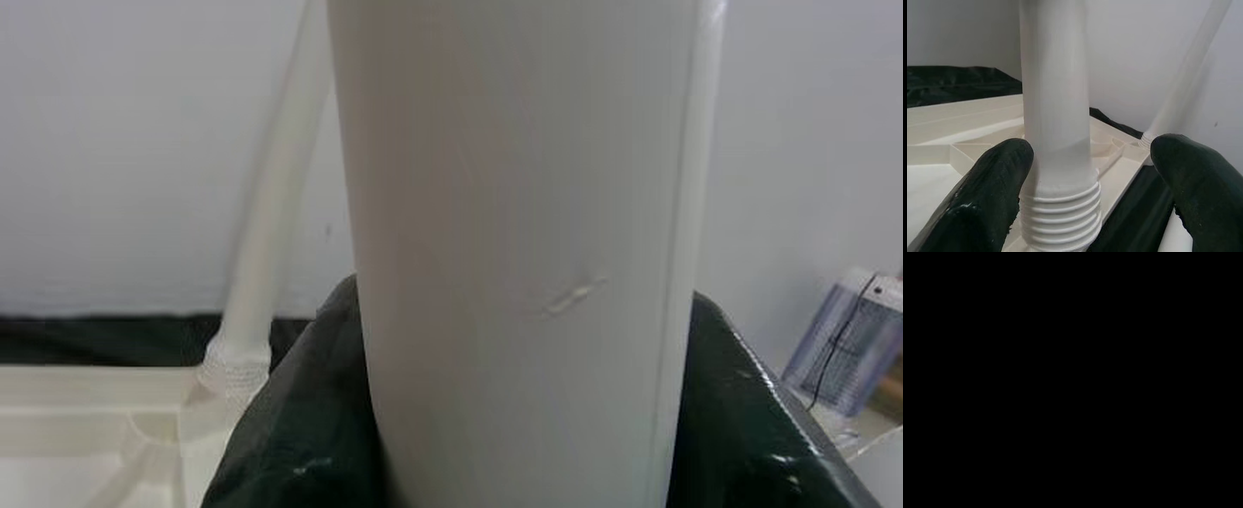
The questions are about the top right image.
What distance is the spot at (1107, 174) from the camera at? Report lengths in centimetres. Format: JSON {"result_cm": 37.4}
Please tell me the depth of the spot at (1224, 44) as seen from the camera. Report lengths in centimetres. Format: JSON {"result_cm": 44.2}
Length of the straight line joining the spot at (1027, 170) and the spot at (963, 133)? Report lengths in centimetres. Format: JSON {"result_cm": 31.6}
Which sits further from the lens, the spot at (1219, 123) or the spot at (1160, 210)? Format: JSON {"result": "spot at (1219, 123)"}
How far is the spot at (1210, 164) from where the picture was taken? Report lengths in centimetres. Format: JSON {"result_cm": 6.7}
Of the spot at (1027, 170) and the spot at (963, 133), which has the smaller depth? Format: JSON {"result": "spot at (1027, 170)"}
